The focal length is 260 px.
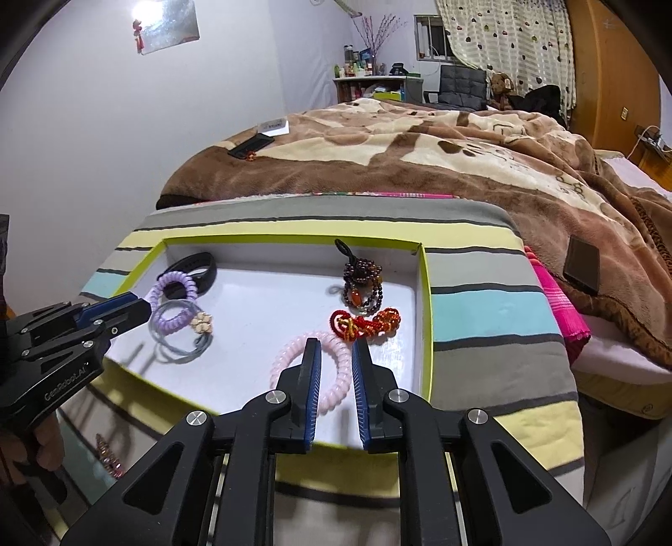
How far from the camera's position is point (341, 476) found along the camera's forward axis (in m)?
0.110

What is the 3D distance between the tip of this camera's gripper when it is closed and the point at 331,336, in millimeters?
37

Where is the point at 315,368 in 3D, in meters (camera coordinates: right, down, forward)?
(-0.007, 0.033, 0.096)

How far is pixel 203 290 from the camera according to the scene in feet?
0.714

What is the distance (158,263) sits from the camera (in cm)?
24.5

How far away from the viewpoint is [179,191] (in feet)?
2.168

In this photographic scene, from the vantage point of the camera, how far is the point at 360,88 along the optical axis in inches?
77.51

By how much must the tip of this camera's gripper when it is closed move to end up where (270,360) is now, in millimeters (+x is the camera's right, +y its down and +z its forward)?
(-44, 16, 37)

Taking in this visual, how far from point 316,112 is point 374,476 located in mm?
1227

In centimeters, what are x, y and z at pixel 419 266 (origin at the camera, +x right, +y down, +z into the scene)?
(6.4, -1.2, 18.7)

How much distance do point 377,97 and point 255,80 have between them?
1.088 m

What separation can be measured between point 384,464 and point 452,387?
6.2cm

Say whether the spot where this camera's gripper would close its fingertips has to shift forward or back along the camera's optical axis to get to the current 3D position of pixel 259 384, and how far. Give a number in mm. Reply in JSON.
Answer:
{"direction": "forward", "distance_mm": 24}

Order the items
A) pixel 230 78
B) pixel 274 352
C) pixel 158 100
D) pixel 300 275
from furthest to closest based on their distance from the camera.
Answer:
pixel 230 78, pixel 158 100, pixel 300 275, pixel 274 352

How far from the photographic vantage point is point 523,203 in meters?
0.395

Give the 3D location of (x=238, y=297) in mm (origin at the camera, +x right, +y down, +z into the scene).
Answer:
(-82, 14, 212)

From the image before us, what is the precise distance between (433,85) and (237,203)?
2.462 metres

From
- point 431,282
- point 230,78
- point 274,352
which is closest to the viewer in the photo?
point 274,352

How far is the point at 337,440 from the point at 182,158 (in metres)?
1.638

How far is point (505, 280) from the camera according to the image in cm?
18.9

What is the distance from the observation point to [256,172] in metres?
0.591

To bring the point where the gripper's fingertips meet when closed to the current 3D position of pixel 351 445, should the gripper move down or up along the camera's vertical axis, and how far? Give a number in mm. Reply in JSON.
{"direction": "down", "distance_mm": 53}

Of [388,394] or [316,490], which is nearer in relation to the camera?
[388,394]

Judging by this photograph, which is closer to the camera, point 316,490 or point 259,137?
point 316,490

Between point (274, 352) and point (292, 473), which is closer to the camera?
point (292, 473)

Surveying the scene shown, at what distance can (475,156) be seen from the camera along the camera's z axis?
21.45 inches

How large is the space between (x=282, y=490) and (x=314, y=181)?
1.615ft
